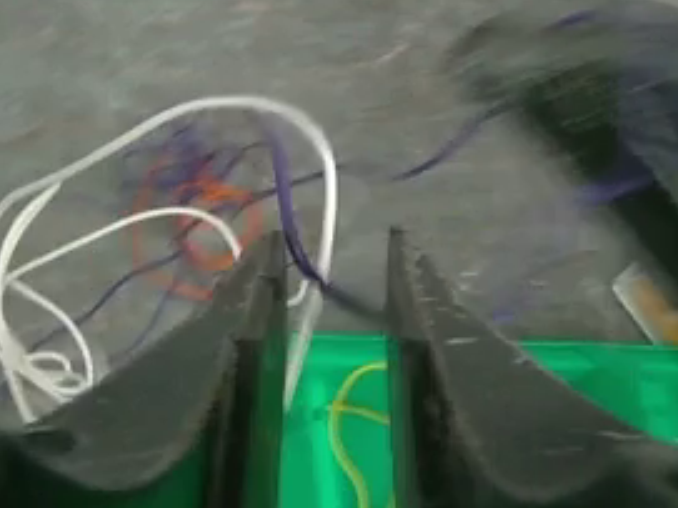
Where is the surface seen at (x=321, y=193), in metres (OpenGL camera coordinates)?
(-0.012, 0.041, -0.655)

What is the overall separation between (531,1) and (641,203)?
2.129 ft

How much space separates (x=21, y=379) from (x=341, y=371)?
0.174m

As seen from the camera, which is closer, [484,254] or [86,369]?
[86,369]

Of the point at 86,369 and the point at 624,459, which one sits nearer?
the point at 624,459

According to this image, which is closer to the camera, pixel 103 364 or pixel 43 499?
pixel 43 499

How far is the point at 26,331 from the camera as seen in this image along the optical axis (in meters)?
0.536

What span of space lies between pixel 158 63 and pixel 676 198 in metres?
0.468

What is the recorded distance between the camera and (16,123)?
0.568 meters

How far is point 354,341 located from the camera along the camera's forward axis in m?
0.585

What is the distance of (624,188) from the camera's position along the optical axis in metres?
0.219

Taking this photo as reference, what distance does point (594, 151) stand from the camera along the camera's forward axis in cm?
21.7

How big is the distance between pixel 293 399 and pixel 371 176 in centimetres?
20.1

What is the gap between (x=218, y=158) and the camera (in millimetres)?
627

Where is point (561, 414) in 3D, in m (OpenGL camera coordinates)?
(0.019, -0.013, -0.085)

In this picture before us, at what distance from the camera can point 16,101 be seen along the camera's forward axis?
0.573 meters

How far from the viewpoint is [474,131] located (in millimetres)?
741
